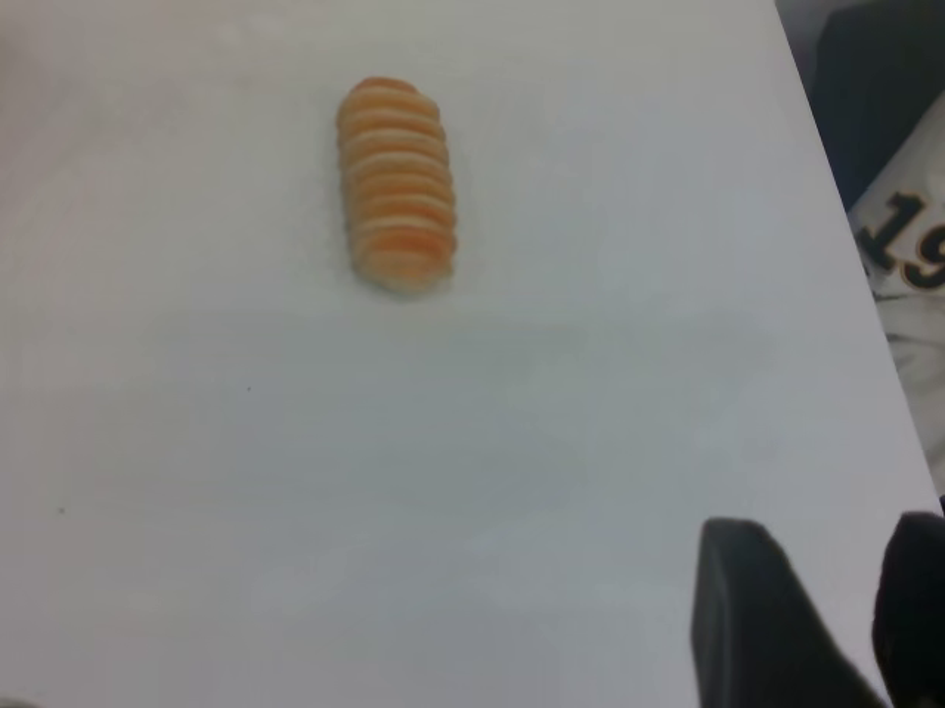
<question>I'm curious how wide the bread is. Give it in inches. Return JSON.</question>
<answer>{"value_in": 2.5}</answer>
